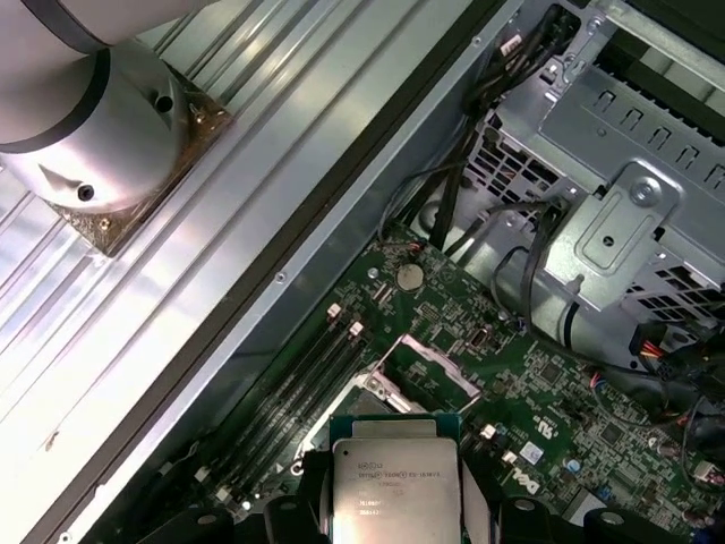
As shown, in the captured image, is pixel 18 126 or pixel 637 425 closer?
pixel 18 126

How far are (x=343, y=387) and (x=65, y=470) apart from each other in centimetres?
23.8

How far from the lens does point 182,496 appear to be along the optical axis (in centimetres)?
32.2

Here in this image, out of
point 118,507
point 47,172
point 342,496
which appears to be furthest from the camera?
point 47,172

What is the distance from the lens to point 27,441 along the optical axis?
0.358 m

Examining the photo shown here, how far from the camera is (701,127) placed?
256 millimetres

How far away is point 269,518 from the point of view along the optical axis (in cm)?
10.1

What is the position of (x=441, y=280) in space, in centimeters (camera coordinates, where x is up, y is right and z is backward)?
(-0.2, 5.9, -33.7)

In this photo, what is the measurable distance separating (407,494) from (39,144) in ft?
1.000

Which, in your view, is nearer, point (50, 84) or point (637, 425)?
point (50, 84)

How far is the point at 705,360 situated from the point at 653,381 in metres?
0.106

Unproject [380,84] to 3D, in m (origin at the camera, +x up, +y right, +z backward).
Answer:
(0.166, 0.015, -0.382)

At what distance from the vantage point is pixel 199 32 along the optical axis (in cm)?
39.9

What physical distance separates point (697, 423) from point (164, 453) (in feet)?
1.168

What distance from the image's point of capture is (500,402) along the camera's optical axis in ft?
1.057

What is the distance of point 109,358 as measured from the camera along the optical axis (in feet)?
1.194

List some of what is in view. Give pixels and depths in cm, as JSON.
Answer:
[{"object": "cpu cover", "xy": [455, 377], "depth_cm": 31.6}]

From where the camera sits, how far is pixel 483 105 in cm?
28.4
